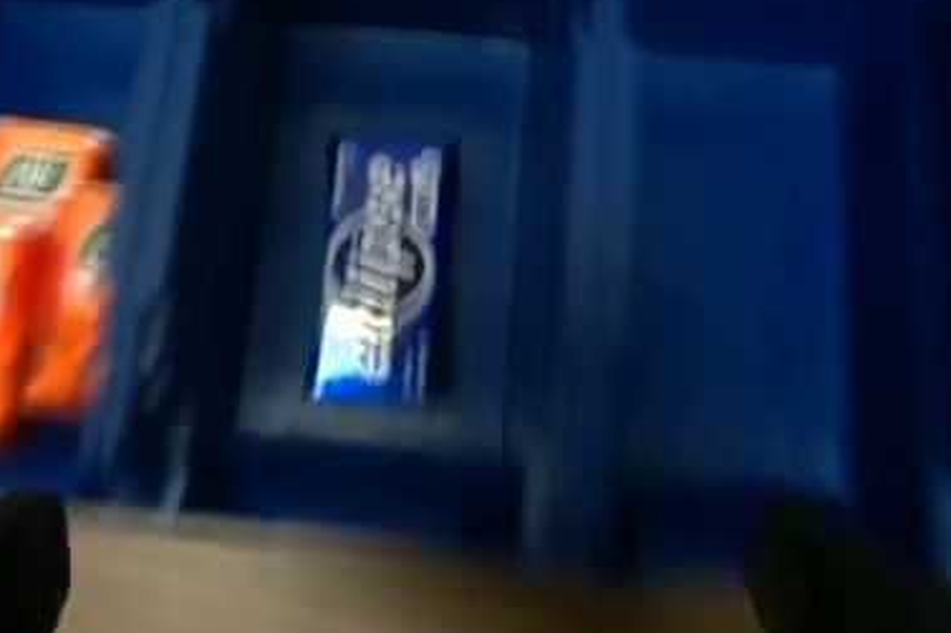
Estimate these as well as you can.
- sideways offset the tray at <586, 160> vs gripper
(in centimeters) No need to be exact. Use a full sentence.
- The side-to-side move that centers the gripper on the tray at <586, 160> is 4 cm to the right.
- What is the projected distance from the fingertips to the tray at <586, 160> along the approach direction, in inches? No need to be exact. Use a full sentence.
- Only counting the approach direction, the tray at <586, 160> is forward of the fingertip plane by 4 in.
